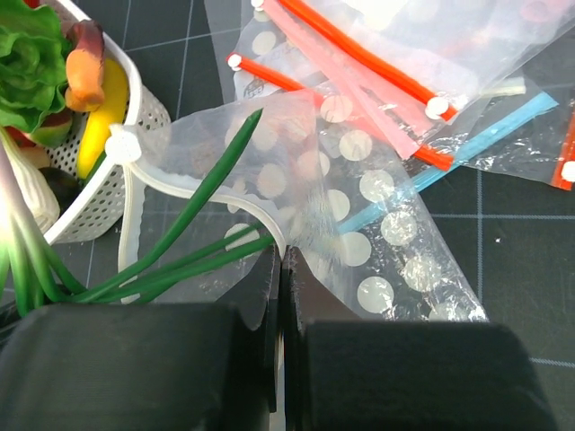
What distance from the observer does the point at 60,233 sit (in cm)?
32.9

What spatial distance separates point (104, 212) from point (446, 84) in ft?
1.171

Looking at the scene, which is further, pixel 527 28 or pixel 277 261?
pixel 527 28

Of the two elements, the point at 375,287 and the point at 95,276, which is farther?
the point at 95,276

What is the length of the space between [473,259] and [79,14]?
1.485ft

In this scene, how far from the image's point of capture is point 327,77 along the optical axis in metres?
0.342

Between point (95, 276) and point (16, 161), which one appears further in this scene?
point (95, 276)

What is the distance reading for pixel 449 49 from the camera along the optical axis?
30.5 cm

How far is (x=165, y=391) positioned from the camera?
0.032 m

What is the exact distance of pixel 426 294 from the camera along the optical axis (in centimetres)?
29.1

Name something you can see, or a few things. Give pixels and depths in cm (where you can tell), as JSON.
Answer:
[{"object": "polka-dot zip-top bag", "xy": [377, 242], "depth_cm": 30.9}, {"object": "basket", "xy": [108, 189], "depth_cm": 34.8}, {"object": "lettuce", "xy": [31, 63], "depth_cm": 34.6}, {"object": "pale zipper", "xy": [234, 197]}]

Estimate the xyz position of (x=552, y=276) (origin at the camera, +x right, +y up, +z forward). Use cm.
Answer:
(19.9, -4.6, 26.3)

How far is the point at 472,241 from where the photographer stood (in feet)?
0.935

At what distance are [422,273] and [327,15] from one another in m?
0.264

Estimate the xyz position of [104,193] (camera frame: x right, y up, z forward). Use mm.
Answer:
(-184, 22, 350)

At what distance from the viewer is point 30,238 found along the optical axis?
0.556 ft

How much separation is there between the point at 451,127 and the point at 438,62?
6.6 centimetres

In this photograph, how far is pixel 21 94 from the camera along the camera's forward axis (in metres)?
0.347
